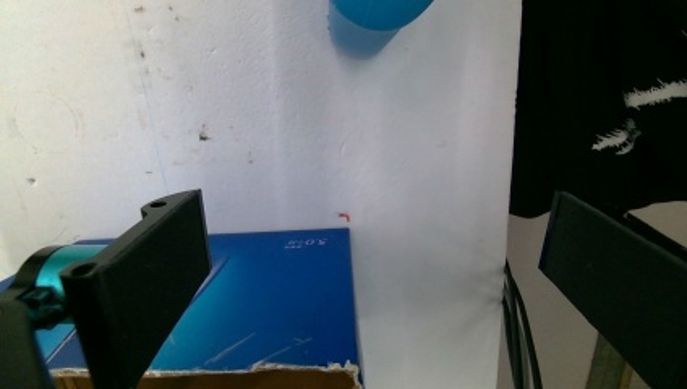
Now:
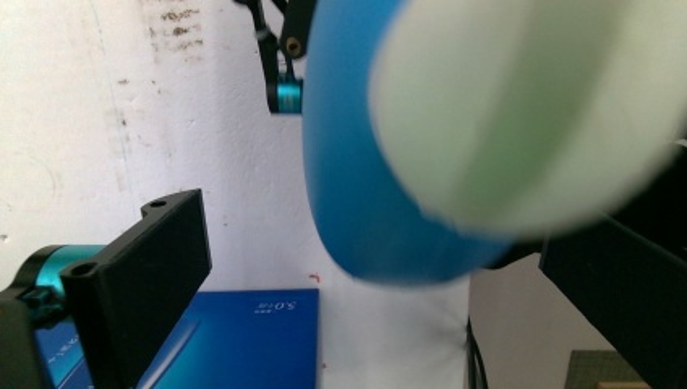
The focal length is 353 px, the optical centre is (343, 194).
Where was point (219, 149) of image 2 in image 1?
[241, 80]
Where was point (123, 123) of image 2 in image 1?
[142, 56]
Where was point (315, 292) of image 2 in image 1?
[345, 232]
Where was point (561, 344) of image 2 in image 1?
hidden
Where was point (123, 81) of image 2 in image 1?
[140, 9]
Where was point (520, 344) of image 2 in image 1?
[548, 313]
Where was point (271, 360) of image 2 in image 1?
[305, 286]
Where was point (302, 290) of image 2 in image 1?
[331, 230]
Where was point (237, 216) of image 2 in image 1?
[262, 152]
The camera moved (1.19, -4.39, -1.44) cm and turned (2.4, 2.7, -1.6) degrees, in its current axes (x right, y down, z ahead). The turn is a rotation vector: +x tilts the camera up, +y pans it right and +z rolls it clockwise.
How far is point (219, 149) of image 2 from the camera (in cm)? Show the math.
Match in image 1: (241, 80)
Lens distortion: small
Without the rotation = (241, 80) rotated by (-2.4, -2.7, 1.6) degrees = (227, 92)
Disparity in y = 92 - 149 = -57 px
Pixels from centre = 92 - 194 = -102 px
Depth = (focal length · move down - pixels from centre · move ahead) / disparity = (353 · (-4.39) - (-102) · (-1.44)) / (-57) = (-1549.67 - 146.88) / (-57) = -1696.55 / (-57) = 29.8 cm
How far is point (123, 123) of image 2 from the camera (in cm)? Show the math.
Match in image 1: (142, 56)
Lens distortion: small
Without the rotation = (142, 56) rotated by (-2.4, -2.7, 1.6) degrees = (127, 63)
Disparity in y = 63 - 123 = -60 px
Pixels from centre = 63 - 194 = -131 px
Depth = (focal length · move down - pixels from centre · move ahead) / disparity = (353 · (-4.39) - (-131) · (-1.44)) / (-60) = (-1549.67 - 188.64) / (-60) = -1738.31 / (-60) = 29.0 cm
